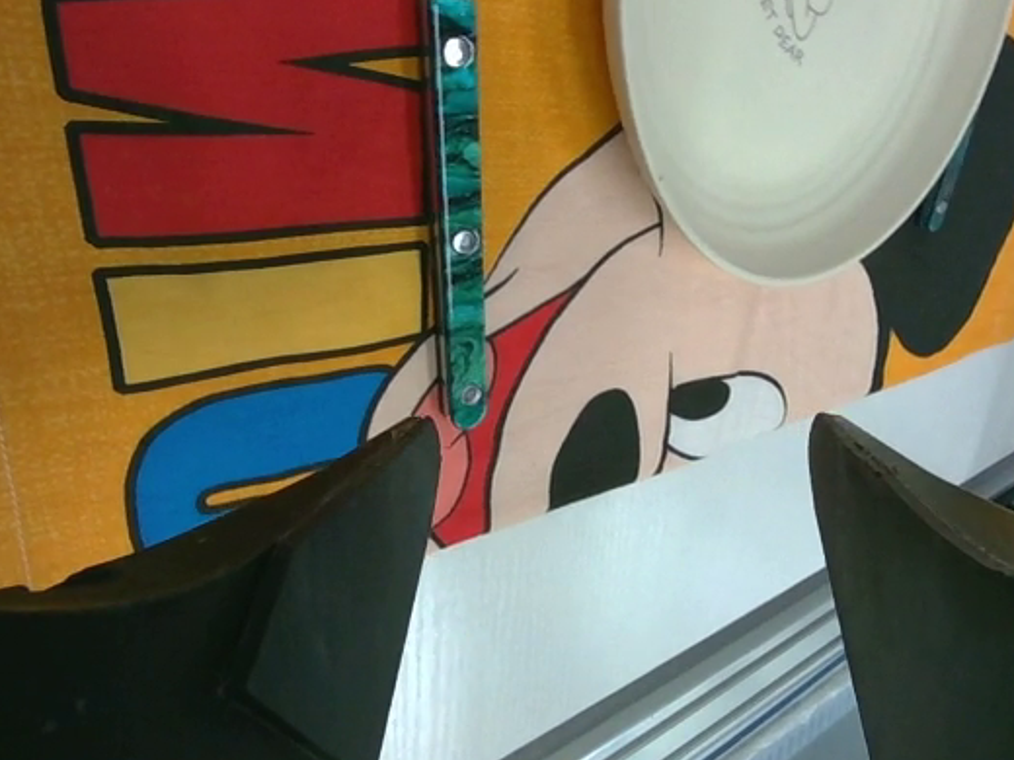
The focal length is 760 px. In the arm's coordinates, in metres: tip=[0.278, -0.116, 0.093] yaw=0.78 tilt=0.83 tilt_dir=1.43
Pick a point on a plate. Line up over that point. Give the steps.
Plate: at (808, 20)
Going straight down, the gripper lands at: (442, 328)
Gap right in the image ~ 0.145 m
Gap up in the image ~ 0.072 m
Image right, in the arm's axes = (cos(yaw), sin(yaw)) = (cos(0.78), sin(0.78)) = (0.711, 0.703)
Image up, in the arm's axes = (-sin(yaw), cos(yaw)) = (-0.703, 0.711)
Move = gap right * image right + gap up * image up = 0.145 * (0.711, 0.703) + 0.072 * (-0.703, 0.711) = (0.052, 0.153) m
Target = tip + move = (0.278, -0.116) + (0.052, 0.153) = (0.330, 0.037) m
Length of the move = sqrt(0.052**2 + 0.153**2) = 0.162 m
Lined up to begin with (within 0.02 m)? 0.162 >= 0.02, so no
